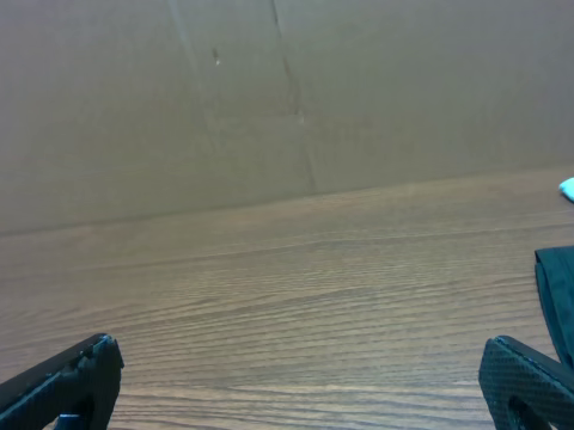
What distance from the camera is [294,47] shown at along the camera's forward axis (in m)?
0.541

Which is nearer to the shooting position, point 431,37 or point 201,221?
point 431,37

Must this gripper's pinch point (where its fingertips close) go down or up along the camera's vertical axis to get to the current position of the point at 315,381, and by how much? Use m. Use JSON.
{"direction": "down", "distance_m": 0.099}

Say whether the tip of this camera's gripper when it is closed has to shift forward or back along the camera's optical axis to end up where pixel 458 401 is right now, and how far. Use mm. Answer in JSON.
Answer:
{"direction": "forward", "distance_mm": 171}

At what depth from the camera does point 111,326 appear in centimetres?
44.1

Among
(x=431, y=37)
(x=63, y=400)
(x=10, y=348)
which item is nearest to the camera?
(x=63, y=400)

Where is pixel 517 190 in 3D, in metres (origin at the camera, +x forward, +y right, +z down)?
(0.505, 0.308, -0.033)

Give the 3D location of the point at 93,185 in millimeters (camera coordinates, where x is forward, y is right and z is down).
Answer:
(719, -352, -54)

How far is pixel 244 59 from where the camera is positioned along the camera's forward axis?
0.561 m

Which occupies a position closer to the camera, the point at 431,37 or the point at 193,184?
the point at 431,37

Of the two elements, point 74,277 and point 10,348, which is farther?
point 74,277

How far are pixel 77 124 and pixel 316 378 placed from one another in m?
0.589

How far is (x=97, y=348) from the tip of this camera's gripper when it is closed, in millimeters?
46

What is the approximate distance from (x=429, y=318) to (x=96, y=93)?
595mm

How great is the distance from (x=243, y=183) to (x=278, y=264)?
8.72 inches

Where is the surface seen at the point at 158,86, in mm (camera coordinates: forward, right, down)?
(605, -198, -199)

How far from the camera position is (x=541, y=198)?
1.555ft

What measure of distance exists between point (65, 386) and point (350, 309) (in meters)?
0.324

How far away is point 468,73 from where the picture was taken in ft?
1.692

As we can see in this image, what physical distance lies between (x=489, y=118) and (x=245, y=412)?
49.3 centimetres

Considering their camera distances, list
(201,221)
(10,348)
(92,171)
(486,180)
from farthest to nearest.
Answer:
(92,171) → (201,221) → (486,180) → (10,348)

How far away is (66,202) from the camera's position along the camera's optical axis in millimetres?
750

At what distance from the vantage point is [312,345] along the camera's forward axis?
346mm

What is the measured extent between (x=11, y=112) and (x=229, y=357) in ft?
2.005

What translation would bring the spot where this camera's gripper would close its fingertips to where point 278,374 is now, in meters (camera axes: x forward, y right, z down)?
(0.231, -0.010, 0.099)

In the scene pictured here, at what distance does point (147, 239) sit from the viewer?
638mm

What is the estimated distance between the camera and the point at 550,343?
0.947ft
